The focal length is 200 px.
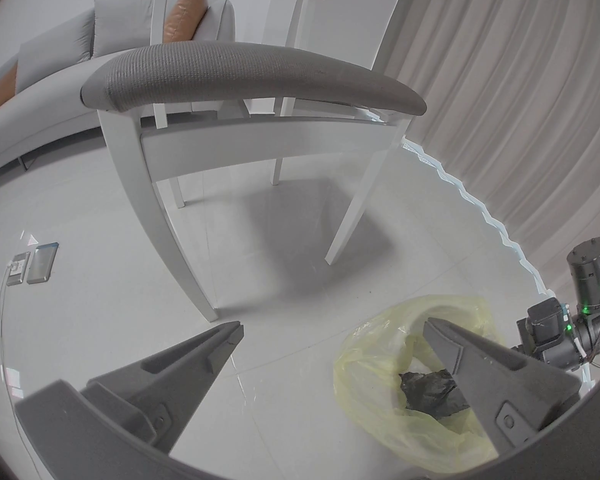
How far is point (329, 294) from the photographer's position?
493mm

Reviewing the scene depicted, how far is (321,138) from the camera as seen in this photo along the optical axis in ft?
0.660

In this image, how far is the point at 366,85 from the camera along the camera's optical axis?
0.494 feet

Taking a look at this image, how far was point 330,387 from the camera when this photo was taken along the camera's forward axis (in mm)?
360

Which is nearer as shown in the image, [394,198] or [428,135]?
[394,198]

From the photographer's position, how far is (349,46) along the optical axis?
4.032 ft

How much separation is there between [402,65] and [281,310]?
6.452 ft

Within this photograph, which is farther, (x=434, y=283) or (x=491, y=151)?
(x=491, y=151)

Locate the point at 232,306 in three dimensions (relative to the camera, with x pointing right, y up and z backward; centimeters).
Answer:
(-15.5, -15.0, -43.8)

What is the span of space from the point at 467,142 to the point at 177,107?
5.496 feet

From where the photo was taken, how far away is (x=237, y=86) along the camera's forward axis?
0.106m

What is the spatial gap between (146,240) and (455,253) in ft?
3.553

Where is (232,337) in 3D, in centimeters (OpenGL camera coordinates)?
(-3.3, -4.7, -9.0)

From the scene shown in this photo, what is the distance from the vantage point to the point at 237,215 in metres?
0.601

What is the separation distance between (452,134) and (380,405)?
5.333ft

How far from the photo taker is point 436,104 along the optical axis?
106.1 cm

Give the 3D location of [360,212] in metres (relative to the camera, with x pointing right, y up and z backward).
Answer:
(0.124, 0.056, -0.393)

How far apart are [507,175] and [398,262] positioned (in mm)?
1078

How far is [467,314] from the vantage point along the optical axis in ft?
0.790

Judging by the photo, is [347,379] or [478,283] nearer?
[347,379]

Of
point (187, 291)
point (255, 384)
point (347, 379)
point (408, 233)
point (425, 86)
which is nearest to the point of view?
point (347, 379)

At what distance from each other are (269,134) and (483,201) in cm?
149.9

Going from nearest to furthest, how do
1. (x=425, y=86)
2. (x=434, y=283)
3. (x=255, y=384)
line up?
(x=255, y=384), (x=434, y=283), (x=425, y=86)
